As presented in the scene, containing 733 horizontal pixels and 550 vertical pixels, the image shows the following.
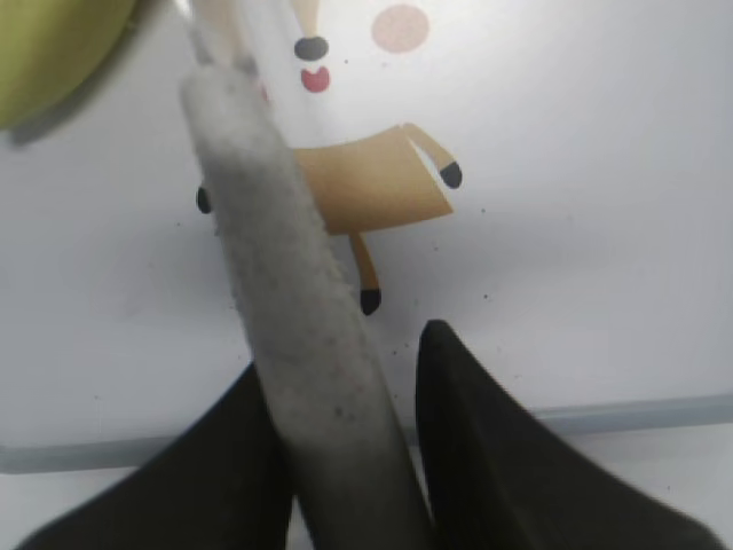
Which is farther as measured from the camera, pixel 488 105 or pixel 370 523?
pixel 488 105

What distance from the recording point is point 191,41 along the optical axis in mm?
135

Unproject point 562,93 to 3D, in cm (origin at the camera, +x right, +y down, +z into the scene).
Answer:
(4.6, -3.8, 13.3)

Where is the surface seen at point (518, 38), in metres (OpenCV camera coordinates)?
(0.034, -0.050, 0.131)

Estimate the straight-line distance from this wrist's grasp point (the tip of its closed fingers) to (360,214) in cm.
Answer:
4.2

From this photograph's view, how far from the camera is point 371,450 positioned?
0.288 feet

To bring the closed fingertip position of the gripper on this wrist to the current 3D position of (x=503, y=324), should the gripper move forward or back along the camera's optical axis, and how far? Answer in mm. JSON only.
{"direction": "forward", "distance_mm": 27}

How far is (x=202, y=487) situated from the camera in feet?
0.218

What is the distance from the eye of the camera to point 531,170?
138 mm

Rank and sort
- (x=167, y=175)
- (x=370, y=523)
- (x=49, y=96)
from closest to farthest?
1. (x=370, y=523)
2. (x=49, y=96)
3. (x=167, y=175)

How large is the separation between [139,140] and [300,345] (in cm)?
8.3

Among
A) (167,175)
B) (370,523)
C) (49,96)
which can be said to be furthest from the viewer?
(167,175)

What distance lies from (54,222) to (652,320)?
158 millimetres

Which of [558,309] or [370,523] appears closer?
[370,523]

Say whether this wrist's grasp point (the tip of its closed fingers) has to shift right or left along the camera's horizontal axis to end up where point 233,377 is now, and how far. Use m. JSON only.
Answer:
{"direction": "left", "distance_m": 0.037}

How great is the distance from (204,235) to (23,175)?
0.049m

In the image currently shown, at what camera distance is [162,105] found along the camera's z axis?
140mm

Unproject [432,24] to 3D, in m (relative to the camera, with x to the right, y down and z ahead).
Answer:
(0.015, -0.053, 0.131)

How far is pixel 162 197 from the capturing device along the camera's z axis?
0.478 feet

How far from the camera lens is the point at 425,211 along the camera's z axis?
5.59 inches

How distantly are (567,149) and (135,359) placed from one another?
0.418 ft

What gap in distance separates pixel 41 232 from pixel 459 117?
0.371 feet

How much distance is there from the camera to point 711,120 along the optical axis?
133mm

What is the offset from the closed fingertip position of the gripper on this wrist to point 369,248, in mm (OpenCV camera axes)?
(1, -27, 24)

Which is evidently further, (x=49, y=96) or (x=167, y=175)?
(x=167, y=175)

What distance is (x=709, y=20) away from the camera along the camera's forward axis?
0.417 feet
